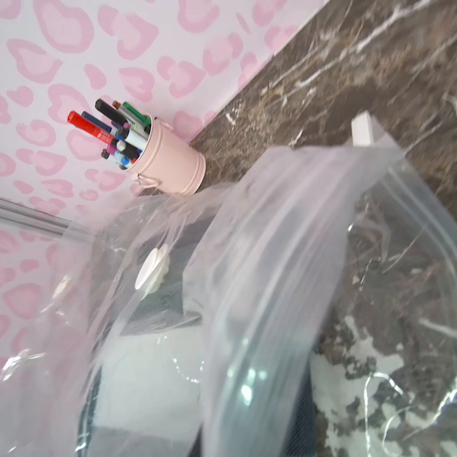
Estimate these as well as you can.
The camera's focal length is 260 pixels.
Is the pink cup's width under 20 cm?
yes

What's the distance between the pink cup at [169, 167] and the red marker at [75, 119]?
roughly 13.3 cm

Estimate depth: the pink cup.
roughly 40.2 cm

